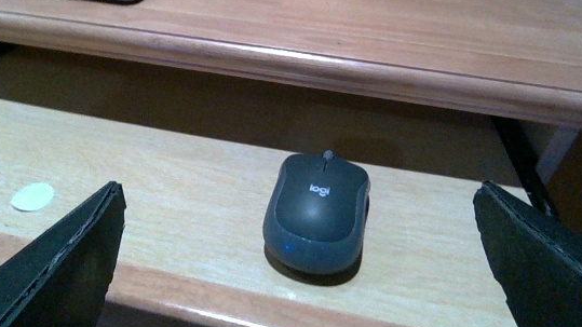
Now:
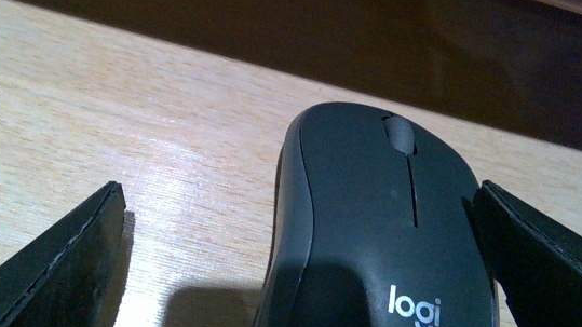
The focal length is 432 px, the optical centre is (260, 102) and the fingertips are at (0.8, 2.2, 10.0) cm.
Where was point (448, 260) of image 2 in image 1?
[337, 180]
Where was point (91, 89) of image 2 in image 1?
[197, 159]
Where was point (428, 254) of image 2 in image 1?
[329, 179]
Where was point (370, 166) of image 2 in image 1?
[311, 162]
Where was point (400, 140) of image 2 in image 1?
[326, 155]
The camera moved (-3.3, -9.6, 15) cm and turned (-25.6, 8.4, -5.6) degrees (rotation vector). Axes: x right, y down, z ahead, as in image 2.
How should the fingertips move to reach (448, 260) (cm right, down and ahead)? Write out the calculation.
In image 1: (337, 180)
Lens distortion: small
With the camera's turn undone = (337, 180) rotated by (25.6, -8.4, 5.6) degrees = (274, -12)
Disparity in y = -12 - 260 = -272 px
Pixels from centre = -12 - 102 = -114 px
Depth = (focal length * move down - pixels from centre * move ahead) / disparity = (432 * (-9.6) - (-114) * 15) / (-272) = (-4147.2 - (-1710)) / (-272) = -2437.2 / (-272) = 9.0 cm
Right of the camera = (x - centre x) * depth / focal length = (448 - 260) * 9.0 / 432 = 3.9 cm
Down from the camera = (y - centre y) * depth / focal length = (260 - 102) * 9.0 / 432 = 3.3 cm
Offset = (right, down, depth) - fingertips = (3.9, 3.3, 9.0) - (0.8, 2.2, 10.0) = (3.1, 1.1, -1.0) cm
Is that point where the fingertips would close? maybe
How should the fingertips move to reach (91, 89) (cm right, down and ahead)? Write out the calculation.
In image 1: (197, 159)
Lens distortion: small
With the camera's turn undone = (197, 159) rotated by (25.6, -8.4, 5.6) degrees = (129, -51)
Disparity in y = -51 - 89 = -140 px
Pixels from centre = -51 - 102 = -153 px
Depth = (focal length * move down - pixels from centre * move ahead) / disparity = (432 * (-9.6) - (-153) * 15) / (-140) = (-4147.2 - (-2295)) / (-140) = -1852.2 / (-140) = 13.2 cm
Right of the camera = (x - centre x) * depth / focal length = (91 - 260) * 13.2 / 432 = -5.2 cm
Down from the camera = (y - centre y) * depth / focal length = (89 - 102) * 13.2 / 432 = -0.4 cm
Offset = (right, down, depth) - fingertips = (-5.2, -0.4, 13.2) - (0.8, 2.2, 10.0) = (-6.0, -2.6, 3.2) cm
Is that point where the fingertips would close? no
